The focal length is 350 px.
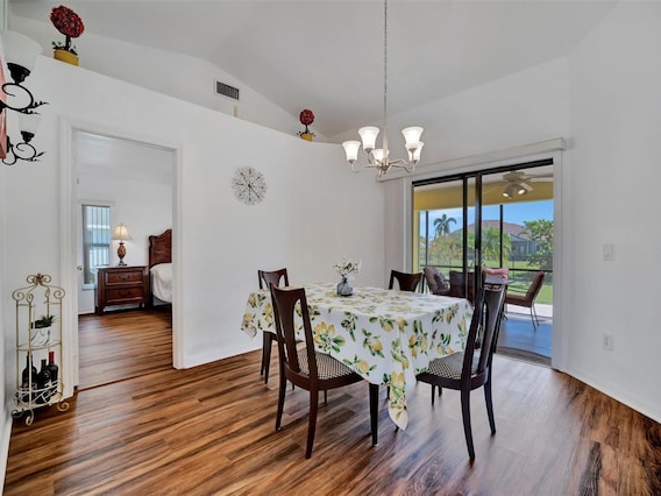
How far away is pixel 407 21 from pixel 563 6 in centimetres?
121

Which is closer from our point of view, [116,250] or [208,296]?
[208,296]

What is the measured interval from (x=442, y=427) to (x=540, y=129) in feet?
9.36

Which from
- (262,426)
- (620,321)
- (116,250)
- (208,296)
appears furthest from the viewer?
(116,250)

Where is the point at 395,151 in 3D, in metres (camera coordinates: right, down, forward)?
(0.86, -1.28, 4.63)

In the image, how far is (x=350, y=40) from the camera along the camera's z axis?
3.42 meters

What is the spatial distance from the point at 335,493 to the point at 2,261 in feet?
8.45

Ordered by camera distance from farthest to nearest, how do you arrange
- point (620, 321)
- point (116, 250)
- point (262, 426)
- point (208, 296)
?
point (116, 250) → point (208, 296) → point (620, 321) → point (262, 426)

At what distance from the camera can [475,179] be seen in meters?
3.99

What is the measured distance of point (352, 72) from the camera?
3874 mm

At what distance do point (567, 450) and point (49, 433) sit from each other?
10.3ft

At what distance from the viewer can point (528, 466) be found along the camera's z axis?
1859 millimetres

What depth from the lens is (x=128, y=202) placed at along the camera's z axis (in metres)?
6.28

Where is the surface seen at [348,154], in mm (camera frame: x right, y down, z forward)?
(138, -722, 2673)

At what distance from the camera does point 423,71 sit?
12.0 ft

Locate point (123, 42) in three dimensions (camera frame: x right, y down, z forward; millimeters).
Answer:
(-2094, -2081, 3522)

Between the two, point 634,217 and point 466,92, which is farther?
point 466,92

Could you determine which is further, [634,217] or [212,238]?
[212,238]

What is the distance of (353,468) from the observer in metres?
1.85

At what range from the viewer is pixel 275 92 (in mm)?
4447

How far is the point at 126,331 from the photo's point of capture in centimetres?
466

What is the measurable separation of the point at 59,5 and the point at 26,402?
3227 mm

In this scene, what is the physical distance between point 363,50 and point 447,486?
12.0 ft
